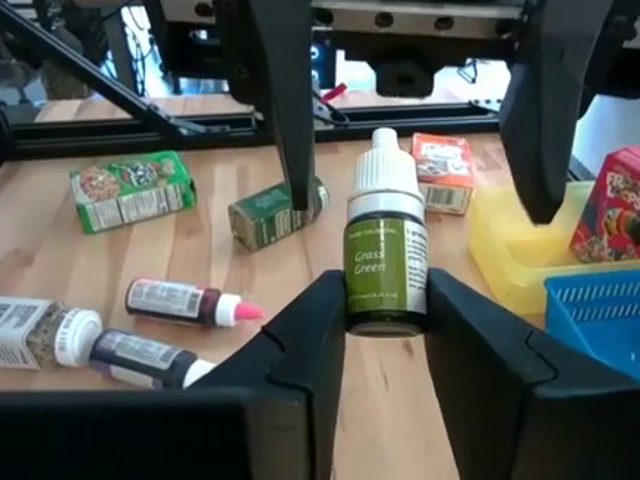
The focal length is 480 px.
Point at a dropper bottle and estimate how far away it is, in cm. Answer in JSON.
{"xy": [384, 231], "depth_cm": 9.8}
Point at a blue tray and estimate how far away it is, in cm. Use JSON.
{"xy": [605, 306], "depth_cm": 43.2}
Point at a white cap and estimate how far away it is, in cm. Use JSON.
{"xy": [81, 325], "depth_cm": 37.1}
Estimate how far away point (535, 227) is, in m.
0.533
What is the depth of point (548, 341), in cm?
7.0
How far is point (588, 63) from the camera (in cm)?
12.3
